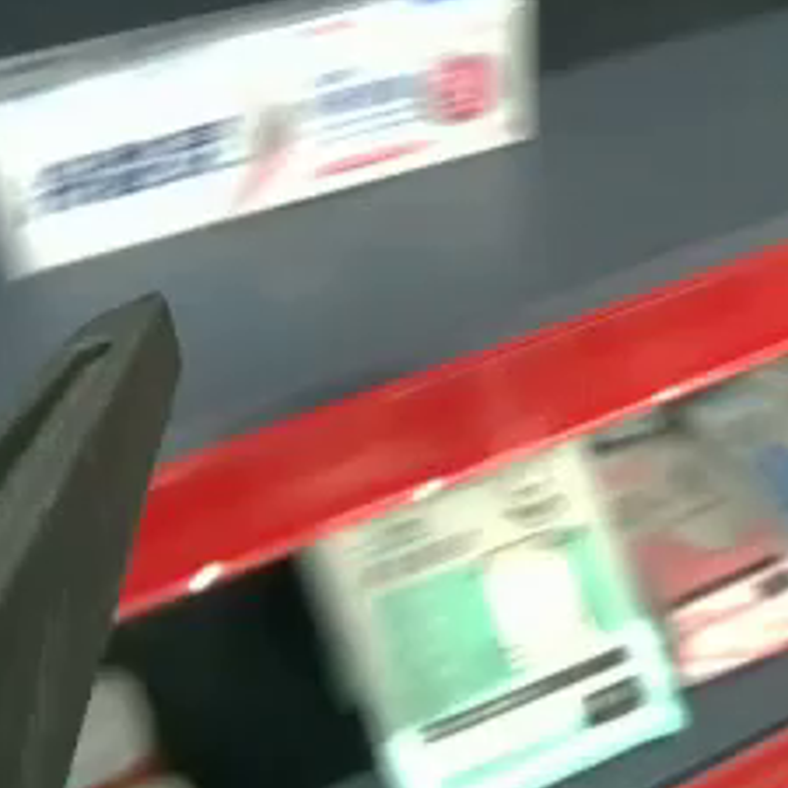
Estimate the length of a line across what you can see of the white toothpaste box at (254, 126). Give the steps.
Actual span ≈ 7.0 cm
Edge pixels: (227, 16), (274, 207)
Span in the image = √((274 - 227)² + (207 - 16)²) = 197 px
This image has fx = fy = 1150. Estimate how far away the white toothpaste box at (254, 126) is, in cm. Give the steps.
Depth = focal length · actual span / span in the image = 1150 · 7.0 / 197 = 40.9 cm
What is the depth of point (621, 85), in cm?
48.9
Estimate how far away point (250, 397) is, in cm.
36.0
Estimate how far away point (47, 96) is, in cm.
39.6
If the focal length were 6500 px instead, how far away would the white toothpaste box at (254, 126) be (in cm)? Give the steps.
Depth = focal length · actual span / span in the image = 6500 · 7.0 / 197 = 231.0 cm
